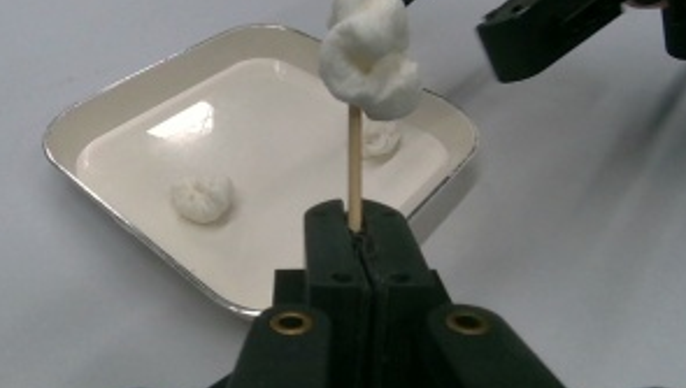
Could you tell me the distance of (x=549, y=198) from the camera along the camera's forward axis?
0.23 m

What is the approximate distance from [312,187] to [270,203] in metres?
0.02

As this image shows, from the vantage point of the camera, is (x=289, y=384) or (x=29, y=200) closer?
(x=289, y=384)

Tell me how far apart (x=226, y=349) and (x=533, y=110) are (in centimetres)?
20.9

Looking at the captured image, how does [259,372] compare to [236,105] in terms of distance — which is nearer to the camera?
[259,372]

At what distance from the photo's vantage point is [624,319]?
192 millimetres

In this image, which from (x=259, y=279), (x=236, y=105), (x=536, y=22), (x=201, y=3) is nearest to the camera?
(x=536, y=22)

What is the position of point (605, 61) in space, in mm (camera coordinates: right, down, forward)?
(161, -82, 330)

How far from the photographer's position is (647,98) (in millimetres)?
302

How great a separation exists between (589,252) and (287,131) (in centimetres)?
14.2

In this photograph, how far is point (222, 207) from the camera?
0.20 meters

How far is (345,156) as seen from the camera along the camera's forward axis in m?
0.24

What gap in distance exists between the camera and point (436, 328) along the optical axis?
0.07 m

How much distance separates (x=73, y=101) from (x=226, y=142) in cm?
8.9

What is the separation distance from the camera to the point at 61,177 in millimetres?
212

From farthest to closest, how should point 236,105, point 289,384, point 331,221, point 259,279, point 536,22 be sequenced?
point 236,105 > point 259,279 > point 536,22 > point 331,221 > point 289,384

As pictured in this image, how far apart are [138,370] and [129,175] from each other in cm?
9.2

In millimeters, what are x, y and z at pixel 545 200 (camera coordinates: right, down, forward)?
(89, 3, 233)

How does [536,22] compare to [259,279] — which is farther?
[259,279]

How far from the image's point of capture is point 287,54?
28.7 cm

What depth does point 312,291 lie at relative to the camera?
3.06 inches

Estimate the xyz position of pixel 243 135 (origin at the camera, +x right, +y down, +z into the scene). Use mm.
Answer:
(-49, -28, 241)

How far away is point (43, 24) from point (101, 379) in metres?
0.25
